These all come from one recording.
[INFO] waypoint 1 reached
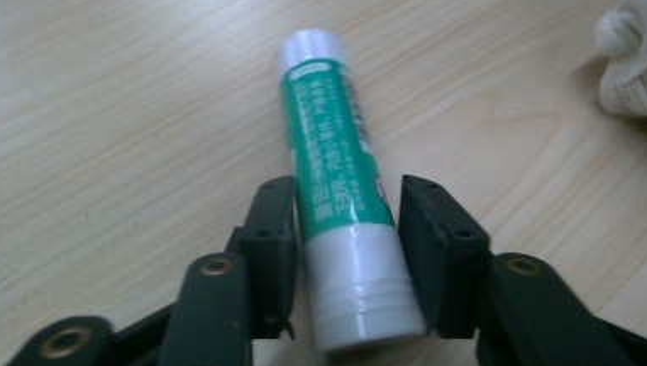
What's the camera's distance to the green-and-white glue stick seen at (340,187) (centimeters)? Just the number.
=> 8.9
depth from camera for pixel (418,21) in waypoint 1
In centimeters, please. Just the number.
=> 16.0
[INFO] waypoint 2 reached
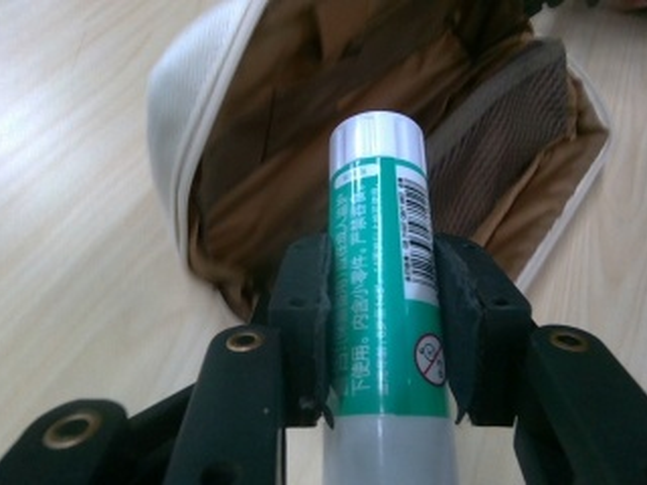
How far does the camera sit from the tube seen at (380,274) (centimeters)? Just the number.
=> 9.0
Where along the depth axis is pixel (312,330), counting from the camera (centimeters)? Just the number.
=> 7.5
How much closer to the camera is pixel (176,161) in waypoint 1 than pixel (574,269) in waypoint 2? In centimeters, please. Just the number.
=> 6.5
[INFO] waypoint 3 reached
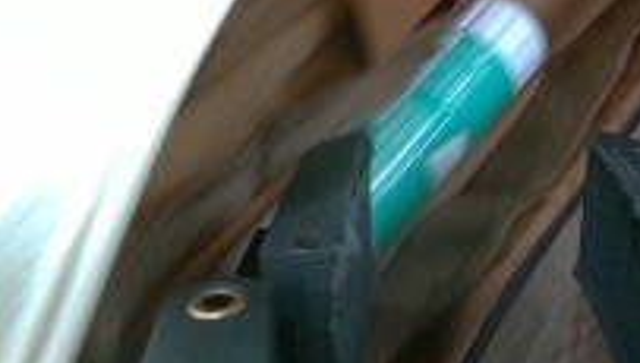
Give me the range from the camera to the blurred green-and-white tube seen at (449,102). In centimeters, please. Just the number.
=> 15.7
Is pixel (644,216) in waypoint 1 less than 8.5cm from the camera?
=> Nope
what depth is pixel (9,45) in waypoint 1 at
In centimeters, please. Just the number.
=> 16.5
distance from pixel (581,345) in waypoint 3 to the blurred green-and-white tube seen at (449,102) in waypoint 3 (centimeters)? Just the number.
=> 6.2
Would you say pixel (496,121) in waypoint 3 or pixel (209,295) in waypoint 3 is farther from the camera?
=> pixel (496,121) in waypoint 3
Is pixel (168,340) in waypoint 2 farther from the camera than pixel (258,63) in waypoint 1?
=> Yep
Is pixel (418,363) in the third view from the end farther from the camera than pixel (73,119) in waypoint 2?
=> Nope
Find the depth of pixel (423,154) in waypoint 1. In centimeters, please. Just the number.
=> 13.1
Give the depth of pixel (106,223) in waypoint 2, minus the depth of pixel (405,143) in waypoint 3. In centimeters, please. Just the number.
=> 5.9
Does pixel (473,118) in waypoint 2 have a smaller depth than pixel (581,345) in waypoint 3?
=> Nope
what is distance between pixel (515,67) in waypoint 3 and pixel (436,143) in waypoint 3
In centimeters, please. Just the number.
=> 3.0
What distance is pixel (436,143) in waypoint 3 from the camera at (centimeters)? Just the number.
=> 15.5
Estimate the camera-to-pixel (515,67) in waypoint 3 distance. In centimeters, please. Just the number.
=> 16.4
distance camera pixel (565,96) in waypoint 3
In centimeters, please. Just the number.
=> 16.5
